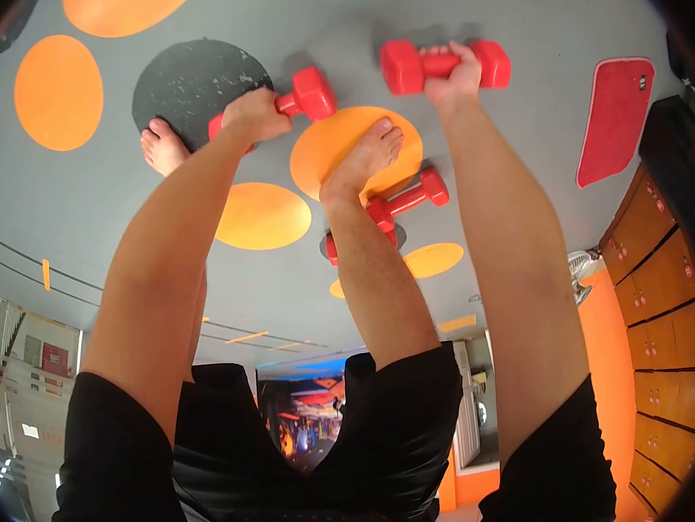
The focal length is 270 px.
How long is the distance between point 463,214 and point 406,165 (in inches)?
16.86

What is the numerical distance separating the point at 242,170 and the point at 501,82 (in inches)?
21.65

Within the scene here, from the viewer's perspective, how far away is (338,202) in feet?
1.712

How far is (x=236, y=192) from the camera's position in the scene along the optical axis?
66.5cm

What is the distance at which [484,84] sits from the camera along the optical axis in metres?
0.313

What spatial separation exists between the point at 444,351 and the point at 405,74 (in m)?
0.383

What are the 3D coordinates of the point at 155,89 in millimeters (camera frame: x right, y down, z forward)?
(-332, -306, 304)

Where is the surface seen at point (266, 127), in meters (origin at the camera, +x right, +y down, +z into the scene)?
(-0.111, -0.188, 0.329)

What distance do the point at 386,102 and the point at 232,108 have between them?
0.274 m

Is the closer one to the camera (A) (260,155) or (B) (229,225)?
(A) (260,155)

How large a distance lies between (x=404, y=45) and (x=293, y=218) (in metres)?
0.563

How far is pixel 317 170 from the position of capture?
572 mm

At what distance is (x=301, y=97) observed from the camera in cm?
32.0

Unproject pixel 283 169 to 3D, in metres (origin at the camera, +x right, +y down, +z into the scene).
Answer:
(-0.140, -0.202, 0.555)

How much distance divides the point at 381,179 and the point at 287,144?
27.0 cm

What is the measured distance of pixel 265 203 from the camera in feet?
2.323

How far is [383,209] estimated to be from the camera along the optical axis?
65.2cm

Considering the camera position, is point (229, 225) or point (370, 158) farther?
point (229, 225)

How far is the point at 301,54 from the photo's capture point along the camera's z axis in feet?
1.098

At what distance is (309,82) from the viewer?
1.017 feet
